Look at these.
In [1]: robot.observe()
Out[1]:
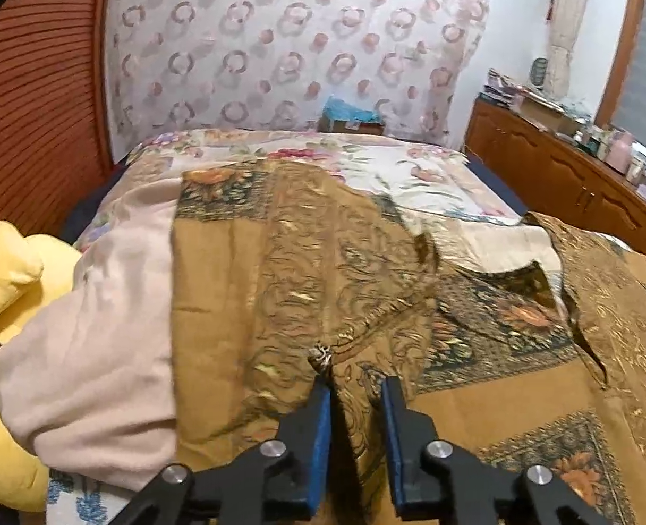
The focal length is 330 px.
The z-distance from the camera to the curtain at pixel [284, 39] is 1534 mm.
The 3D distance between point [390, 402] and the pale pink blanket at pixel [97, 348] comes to 130 mm.
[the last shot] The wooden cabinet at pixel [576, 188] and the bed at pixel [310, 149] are 1247 mm apart.
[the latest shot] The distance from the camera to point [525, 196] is 1573 mm.
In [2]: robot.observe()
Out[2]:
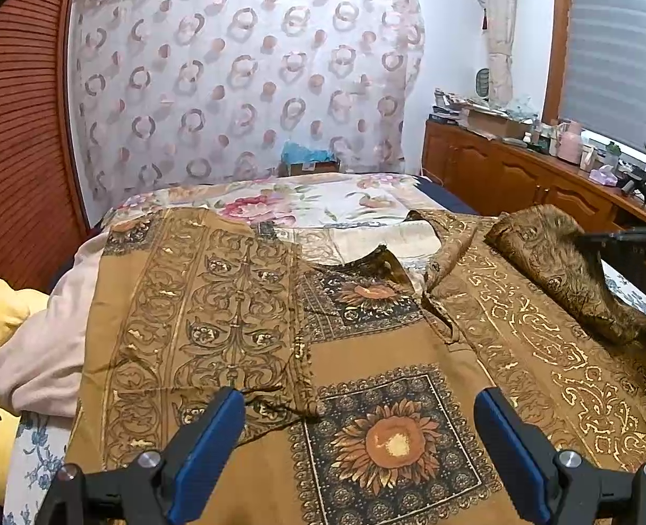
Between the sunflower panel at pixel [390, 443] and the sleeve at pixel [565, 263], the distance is 263 mm.
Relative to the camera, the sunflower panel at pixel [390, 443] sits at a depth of 153 mm.
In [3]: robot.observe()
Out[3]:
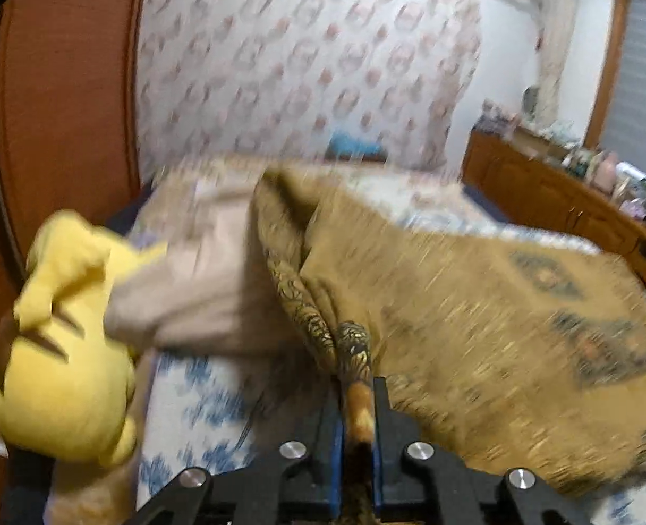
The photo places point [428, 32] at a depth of 1670 mm.
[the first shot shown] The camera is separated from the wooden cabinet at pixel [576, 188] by 1207 mm.
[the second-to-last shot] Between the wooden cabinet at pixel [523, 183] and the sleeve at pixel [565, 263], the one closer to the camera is the sleeve.
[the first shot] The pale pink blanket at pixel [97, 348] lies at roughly 122 mm from the camera.
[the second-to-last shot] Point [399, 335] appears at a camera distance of 225 mm.
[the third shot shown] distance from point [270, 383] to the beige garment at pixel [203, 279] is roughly 90 mm
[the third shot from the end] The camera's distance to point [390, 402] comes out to 95 mm.
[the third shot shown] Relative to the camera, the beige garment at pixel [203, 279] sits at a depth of 228 mm.
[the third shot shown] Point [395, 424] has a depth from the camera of 82 mm.
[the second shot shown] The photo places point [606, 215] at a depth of 963 mm.
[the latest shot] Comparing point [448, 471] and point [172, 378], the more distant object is point [172, 378].
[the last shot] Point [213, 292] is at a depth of 219 mm.
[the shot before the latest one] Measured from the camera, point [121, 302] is 202 mm away.
